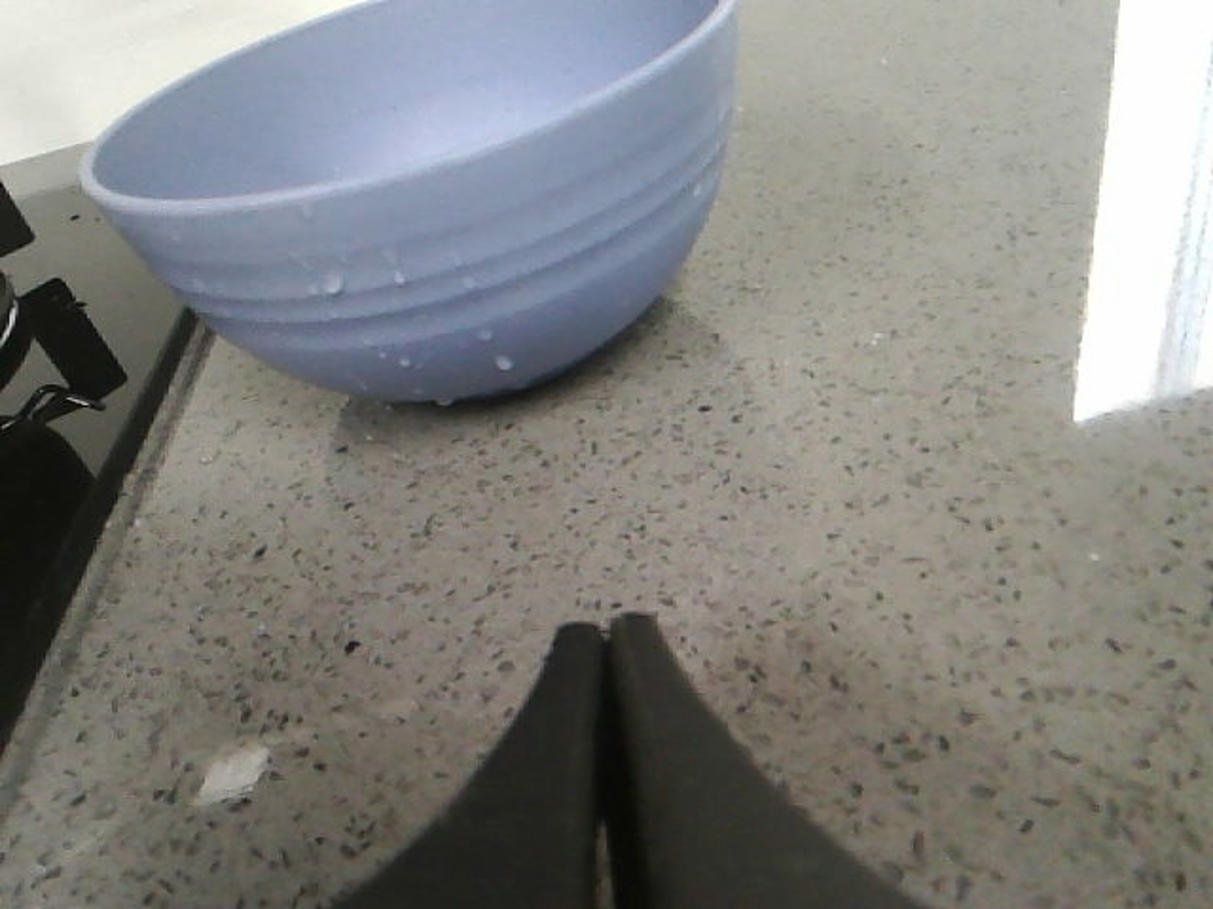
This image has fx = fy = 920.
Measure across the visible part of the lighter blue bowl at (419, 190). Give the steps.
Physical size ≈ 12.3 cm
Edges: (95, 201), (713, 201)
Apparent size = 713 - 95 = 618 px
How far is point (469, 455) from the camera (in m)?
0.214
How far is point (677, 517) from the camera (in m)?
0.183
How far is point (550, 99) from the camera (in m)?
0.276
